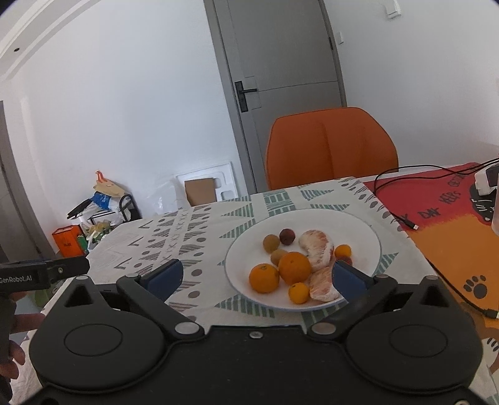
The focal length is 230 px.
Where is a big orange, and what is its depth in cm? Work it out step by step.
Pixel: (294, 268)
Endpoints: (278, 271), (310, 264)
Size in the image = sqrt((310 - 278)**2 + (271 - 264)**2) = 33 px
Physical size ~ 4.0 cm
Depth = focal length * physical size / size in the image = 230 * 4.0 / 33 = 27.9 cm
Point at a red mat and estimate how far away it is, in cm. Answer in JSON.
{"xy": [436, 199], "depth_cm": 38.7}
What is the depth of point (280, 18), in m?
1.288
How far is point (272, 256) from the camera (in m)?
0.315
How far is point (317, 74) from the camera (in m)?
1.482
